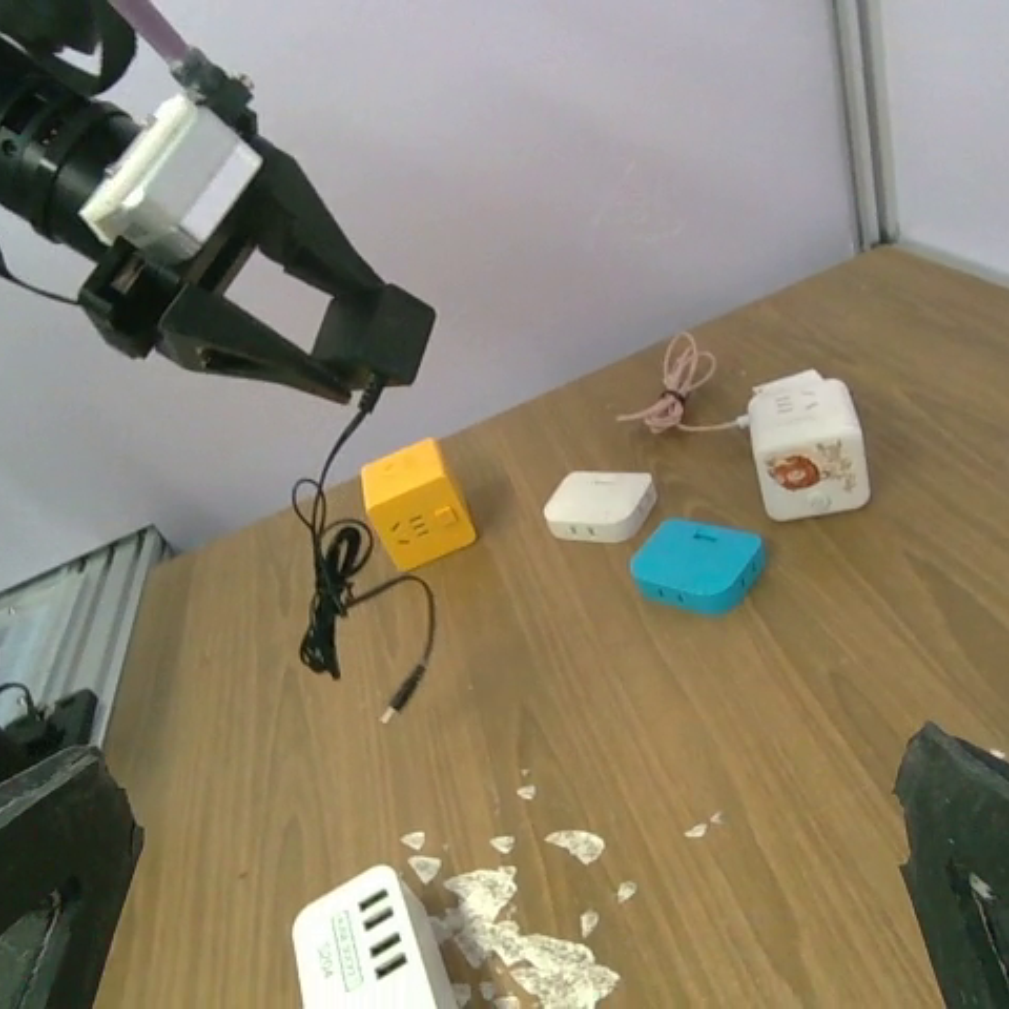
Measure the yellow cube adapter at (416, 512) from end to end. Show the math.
Real size ≈ 7.8 cm
Edges: (392, 455), (436, 557)
Size in the image = √((436 - 392)² + (557 - 455)²) = 111 px
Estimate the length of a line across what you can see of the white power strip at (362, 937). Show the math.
Real size ≈ 5.8 cm
Edges: (293, 937), (434, 937)
Size in the image = 434 - 293 = 141 px
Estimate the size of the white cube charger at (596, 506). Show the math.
Real size ≈ 7.0 cm
Edges: (545, 506), (652, 506)
Size in the image = 652 - 545 = 107 px
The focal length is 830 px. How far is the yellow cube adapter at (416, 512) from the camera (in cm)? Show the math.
Depth = focal length · real size / size in the image = 830 · 7.8 / 111 = 58.3 cm
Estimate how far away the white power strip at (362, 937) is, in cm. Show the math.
Depth = focal length · real size / size in the image = 830 · 5.8 / 141 = 34.1 cm
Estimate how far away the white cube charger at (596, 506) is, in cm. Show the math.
Depth = focal length · real size / size in the image = 830 · 7.0 / 107 = 54.3 cm
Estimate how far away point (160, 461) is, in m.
0.726
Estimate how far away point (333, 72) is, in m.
0.603
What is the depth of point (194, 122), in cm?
24.8
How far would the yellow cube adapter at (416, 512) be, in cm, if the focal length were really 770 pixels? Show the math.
Depth = focal length · real size / size in the image = 770 · 7.8 / 111 = 54.1 cm
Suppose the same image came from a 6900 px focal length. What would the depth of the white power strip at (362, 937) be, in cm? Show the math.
Depth = focal length · real size / size in the image = 6900 · 5.8 / 141 = 283.8 cm
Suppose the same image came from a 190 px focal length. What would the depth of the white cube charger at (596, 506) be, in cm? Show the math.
Depth = focal length · real size / size in the image = 190 · 7.0 / 107 = 12.4 cm
